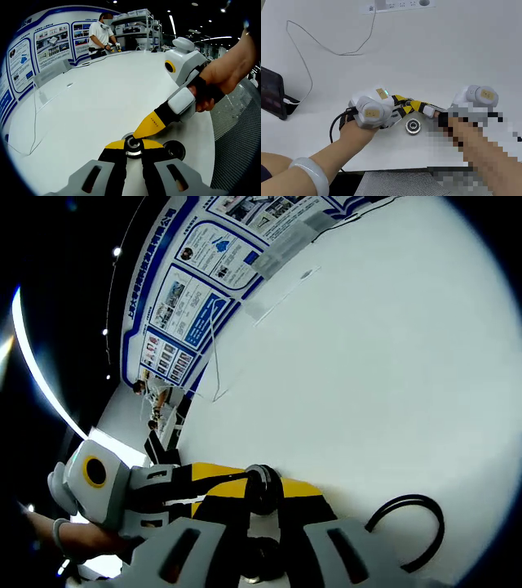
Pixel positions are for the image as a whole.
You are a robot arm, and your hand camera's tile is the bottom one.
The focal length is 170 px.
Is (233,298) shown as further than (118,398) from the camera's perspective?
No

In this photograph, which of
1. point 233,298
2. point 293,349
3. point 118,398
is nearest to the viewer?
point 293,349

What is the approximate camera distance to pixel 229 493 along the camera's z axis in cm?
8.3

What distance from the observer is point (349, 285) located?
175mm

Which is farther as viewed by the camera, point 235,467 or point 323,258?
point 323,258

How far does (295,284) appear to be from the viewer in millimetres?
359

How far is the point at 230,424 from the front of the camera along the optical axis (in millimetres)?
264

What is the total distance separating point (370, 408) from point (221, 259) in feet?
7.36

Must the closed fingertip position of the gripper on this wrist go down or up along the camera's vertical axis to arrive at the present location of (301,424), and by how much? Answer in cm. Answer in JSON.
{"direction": "up", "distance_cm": 3.9}

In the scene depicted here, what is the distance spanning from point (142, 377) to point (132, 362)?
0.46m

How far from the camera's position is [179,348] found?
264.6 cm

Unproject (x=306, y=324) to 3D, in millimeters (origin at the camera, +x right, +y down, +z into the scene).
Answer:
(59, -103, 221)

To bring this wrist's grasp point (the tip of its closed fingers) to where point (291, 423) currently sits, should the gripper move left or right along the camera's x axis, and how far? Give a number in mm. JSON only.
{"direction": "right", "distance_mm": 21}

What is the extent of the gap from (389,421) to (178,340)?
3.02m

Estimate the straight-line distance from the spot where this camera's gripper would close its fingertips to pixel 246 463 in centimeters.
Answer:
6.2

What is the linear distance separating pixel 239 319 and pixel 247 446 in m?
0.76

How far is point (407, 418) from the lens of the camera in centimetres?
7.3

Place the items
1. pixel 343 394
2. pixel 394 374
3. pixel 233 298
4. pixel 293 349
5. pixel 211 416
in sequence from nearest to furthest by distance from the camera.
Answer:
1. pixel 394 374
2. pixel 343 394
3. pixel 293 349
4. pixel 211 416
5. pixel 233 298

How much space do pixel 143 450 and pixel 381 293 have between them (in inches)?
188.08

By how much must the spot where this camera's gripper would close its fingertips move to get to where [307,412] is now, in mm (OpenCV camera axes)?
(34, -49, 19)

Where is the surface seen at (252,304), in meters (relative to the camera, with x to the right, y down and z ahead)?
(-0.031, -0.250, 0.410)

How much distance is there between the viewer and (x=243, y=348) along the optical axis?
0.43m

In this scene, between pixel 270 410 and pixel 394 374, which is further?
pixel 270 410

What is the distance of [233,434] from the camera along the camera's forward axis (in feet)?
0.79

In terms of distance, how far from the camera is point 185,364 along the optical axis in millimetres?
2942

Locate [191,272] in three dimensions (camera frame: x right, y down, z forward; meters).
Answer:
(-0.925, -1.597, 1.614)

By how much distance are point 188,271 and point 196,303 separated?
0.50m
